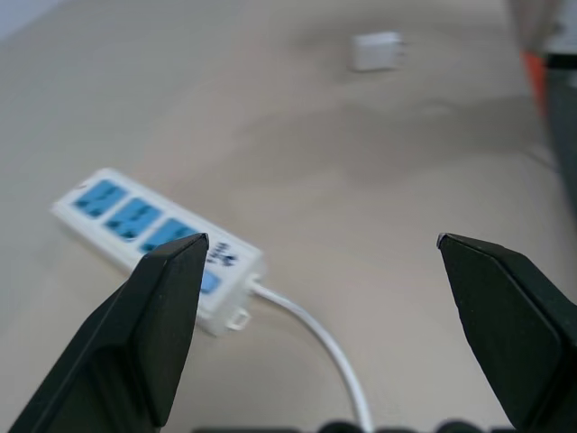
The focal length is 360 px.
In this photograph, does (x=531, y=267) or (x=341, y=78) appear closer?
(x=531, y=267)

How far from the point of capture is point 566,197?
0.260 metres

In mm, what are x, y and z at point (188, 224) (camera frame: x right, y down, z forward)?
(-68, 4, 245)

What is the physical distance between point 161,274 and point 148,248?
0.581ft

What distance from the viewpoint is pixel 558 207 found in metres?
0.256

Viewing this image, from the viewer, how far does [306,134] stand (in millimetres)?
316

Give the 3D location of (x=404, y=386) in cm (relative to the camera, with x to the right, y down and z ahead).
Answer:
(6.4, 9.3, 19.5)

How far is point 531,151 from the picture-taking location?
0.944ft

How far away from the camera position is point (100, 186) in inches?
10.71

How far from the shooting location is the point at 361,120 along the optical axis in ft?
1.052

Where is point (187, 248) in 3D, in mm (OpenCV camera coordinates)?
(-25, 8, 88)

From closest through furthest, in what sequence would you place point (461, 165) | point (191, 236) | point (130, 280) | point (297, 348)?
point (130, 280) → point (191, 236) → point (297, 348) → point (461, 165)

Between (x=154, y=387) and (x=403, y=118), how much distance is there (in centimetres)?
30.8

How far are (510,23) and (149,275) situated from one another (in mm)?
486

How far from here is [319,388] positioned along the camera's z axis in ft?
0.652

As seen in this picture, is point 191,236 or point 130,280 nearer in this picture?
point 130,280

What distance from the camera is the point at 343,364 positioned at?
0.671 feet

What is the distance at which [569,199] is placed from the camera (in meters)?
0.259

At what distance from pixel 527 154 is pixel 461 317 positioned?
10.09 inches

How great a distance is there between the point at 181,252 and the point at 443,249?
7.3 centimetres

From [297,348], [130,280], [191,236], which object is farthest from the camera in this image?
[297,348]

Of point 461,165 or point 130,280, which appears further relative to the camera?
point 461,165

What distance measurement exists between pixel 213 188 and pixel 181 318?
0.212 m
